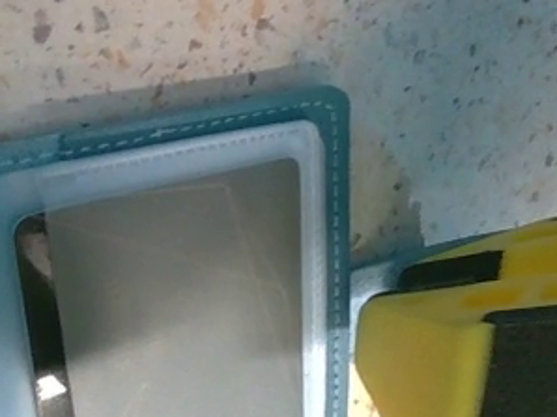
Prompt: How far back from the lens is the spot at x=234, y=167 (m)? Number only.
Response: 0.126

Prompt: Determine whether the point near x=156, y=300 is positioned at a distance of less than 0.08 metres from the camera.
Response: no

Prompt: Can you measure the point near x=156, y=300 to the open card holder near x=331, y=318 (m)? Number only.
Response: 0.046

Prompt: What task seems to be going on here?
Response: Handling a teal card holder or wallet

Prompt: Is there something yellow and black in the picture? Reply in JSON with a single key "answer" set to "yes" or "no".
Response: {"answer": "yes"}

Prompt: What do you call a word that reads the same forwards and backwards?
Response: A palindrome

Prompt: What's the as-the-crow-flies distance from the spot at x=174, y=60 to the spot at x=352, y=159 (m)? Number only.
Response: 0.048

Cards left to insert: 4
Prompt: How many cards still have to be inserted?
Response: There are 4 cards left to insert.

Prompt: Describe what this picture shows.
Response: A teal stitched holder with a clear window lies on a speckled surface, next to a yellow and black object at the right edge.

